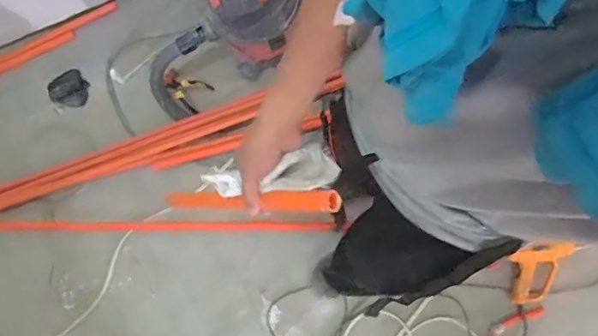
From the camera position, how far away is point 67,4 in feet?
5.431

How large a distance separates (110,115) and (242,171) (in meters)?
1.239

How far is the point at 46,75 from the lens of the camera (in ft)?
5.415

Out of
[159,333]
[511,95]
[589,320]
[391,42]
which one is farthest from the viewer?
[589,320]

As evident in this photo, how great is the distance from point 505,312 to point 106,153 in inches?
51.97

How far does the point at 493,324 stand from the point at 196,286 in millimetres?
886

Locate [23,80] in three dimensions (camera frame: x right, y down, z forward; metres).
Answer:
(-0.935, -0.298, 1.636)

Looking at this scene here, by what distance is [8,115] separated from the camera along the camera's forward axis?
1.605 metres

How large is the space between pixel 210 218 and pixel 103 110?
22.89 inches

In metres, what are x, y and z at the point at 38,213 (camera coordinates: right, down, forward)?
(-0.826, 0.142, 1.527)

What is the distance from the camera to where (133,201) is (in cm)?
153.9

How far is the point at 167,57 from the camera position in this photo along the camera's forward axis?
4.857 ft

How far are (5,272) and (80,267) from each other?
0.222 m

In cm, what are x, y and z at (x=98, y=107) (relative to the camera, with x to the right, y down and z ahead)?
(-69.5, -20.9, 166.9)

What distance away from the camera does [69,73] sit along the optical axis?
1.663 metres

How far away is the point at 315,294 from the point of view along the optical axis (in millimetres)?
1469

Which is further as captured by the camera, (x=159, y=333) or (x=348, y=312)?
(x=348, y=312)

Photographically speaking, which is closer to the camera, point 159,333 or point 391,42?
point 391,42

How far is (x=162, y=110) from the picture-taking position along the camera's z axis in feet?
5.511

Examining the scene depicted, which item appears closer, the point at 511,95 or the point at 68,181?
the point at 511,95

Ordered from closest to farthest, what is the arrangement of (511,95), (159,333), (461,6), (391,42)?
(461,6), (391,42), (511,95), (159,333)

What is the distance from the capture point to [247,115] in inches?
60.32

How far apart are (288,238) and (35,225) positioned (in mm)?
807
